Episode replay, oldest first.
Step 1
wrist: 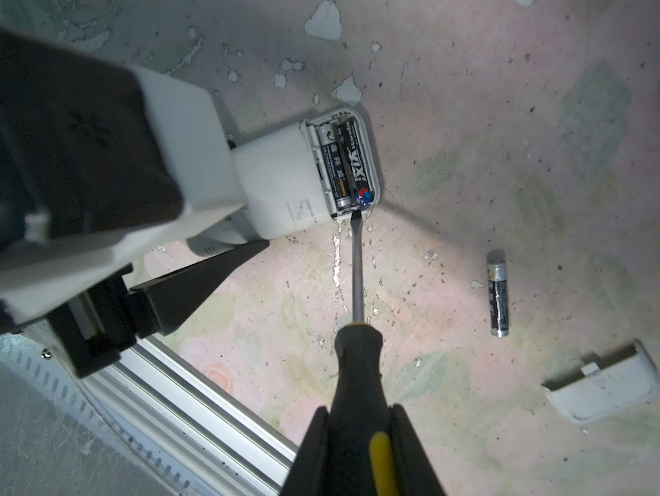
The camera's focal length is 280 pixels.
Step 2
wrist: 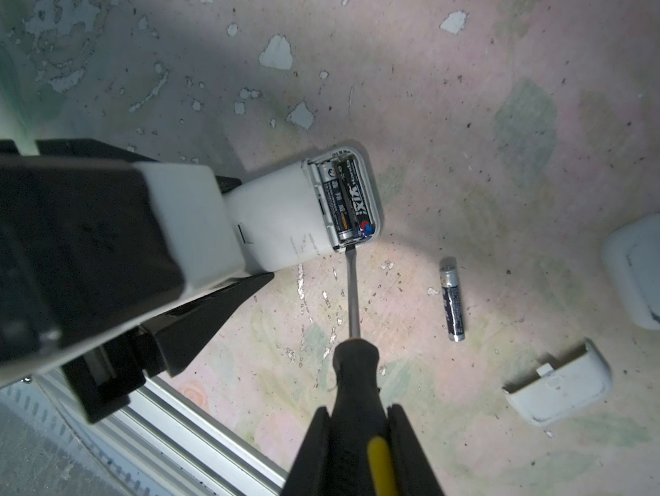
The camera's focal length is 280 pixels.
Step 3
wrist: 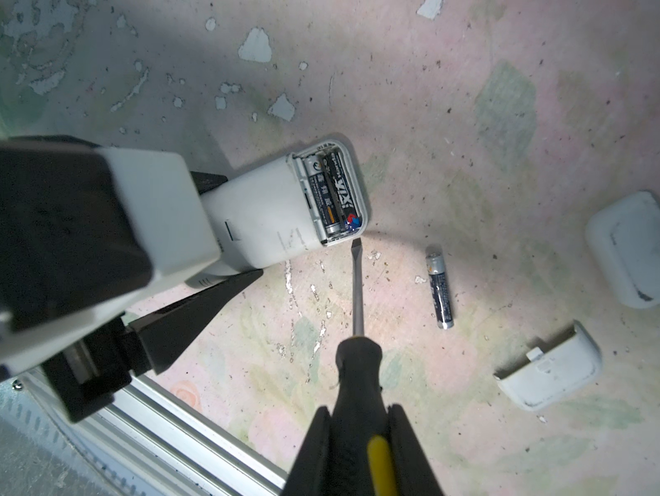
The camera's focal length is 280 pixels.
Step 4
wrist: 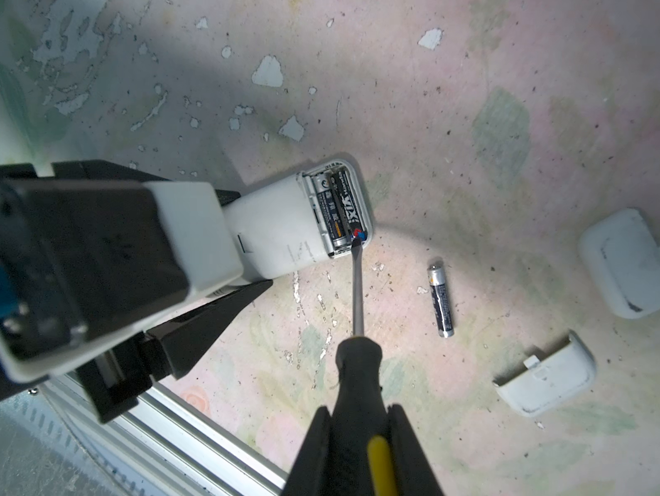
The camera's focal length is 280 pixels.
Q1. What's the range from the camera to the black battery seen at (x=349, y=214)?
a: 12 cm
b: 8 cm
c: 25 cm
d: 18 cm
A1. d

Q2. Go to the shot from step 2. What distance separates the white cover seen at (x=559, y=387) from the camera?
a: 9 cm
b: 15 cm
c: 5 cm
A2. b

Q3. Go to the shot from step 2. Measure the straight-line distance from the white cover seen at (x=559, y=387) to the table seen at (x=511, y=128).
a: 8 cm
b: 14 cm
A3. b

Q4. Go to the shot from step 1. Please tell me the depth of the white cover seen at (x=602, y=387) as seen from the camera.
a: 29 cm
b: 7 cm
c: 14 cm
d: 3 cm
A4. c

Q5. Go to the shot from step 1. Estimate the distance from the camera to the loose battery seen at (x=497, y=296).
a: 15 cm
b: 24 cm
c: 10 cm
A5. a

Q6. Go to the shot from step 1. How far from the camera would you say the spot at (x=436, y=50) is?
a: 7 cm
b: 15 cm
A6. b

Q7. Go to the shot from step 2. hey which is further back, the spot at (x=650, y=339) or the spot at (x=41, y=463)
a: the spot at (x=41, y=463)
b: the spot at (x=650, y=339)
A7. a

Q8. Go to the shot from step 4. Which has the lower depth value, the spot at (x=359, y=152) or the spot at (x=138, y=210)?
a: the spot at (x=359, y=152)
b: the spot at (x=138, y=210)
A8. b

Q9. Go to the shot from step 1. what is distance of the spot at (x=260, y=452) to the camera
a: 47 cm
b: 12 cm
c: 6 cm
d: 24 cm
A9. d

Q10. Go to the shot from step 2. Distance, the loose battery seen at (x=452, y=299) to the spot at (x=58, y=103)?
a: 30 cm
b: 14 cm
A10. a

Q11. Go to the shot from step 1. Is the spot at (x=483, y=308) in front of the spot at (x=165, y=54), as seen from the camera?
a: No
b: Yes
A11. b

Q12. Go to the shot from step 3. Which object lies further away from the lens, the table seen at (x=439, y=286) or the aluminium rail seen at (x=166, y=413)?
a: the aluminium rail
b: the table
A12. a

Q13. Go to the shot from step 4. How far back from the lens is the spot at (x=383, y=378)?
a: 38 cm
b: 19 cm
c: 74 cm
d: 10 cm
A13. b

